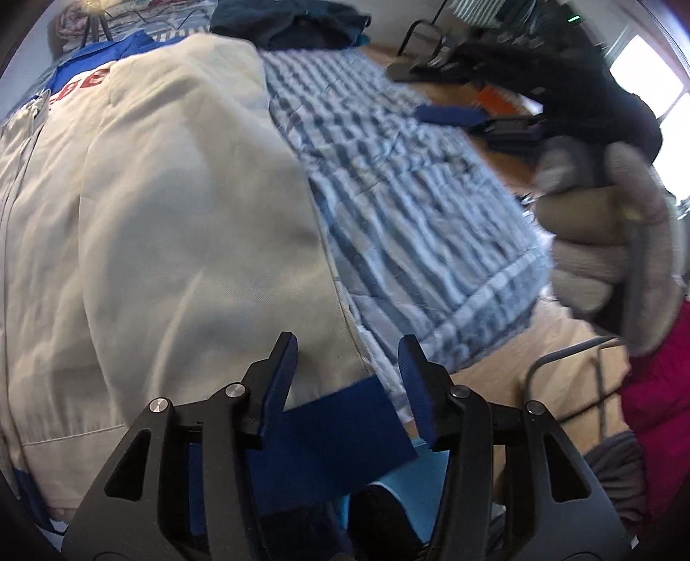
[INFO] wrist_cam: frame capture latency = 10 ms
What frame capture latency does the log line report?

The log line reports a frame capture latency of 10 ms.

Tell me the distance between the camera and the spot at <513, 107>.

~106.0 cm

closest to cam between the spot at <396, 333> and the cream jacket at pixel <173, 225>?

the cream jacket at pixel <173, 225>

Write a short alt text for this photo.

Black gripper jaws reach toward the blue-edged end of a piece of clothing, with a gloved hand at the right.

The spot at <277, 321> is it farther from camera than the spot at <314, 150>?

nope

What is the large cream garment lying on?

Blue and white striped fabric

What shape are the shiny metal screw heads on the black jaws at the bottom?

The screw heads are round.

